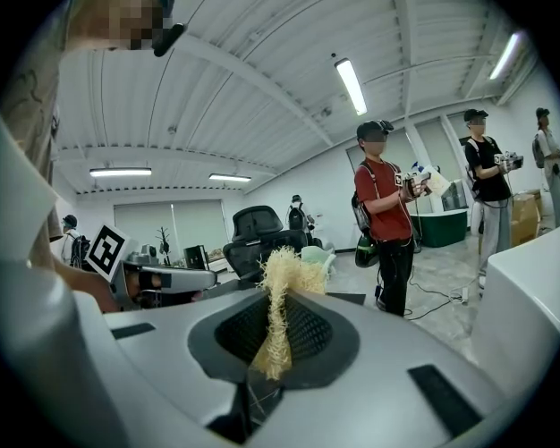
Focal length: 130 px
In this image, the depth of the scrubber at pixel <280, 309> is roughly 9.6 centimetres.
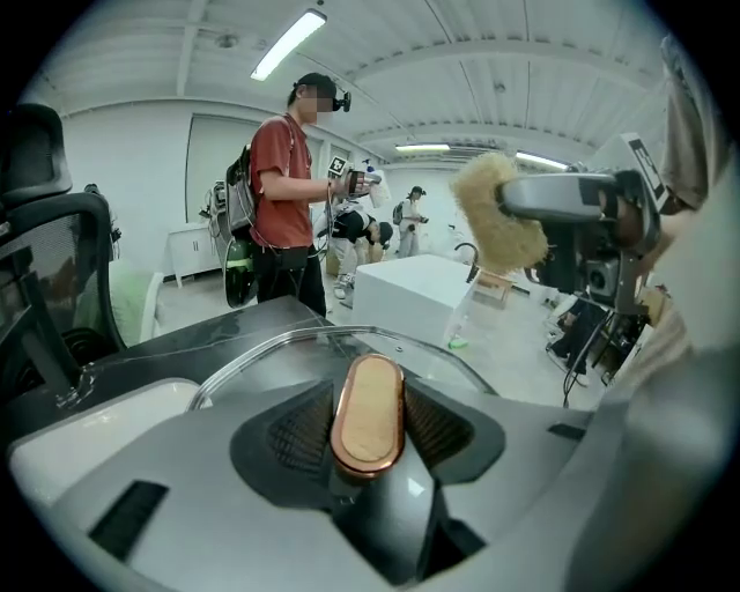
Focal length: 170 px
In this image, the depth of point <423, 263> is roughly 160.3 centimetres.
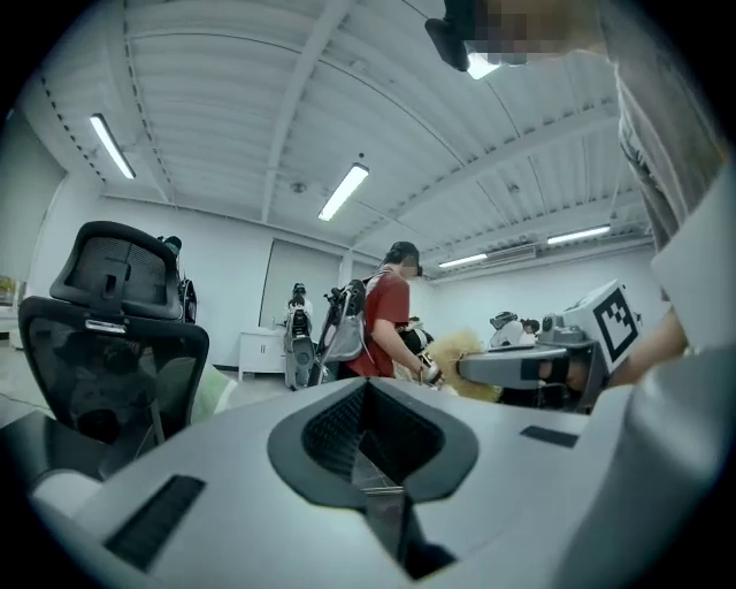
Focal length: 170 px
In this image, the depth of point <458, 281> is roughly 441.4 centimetres.
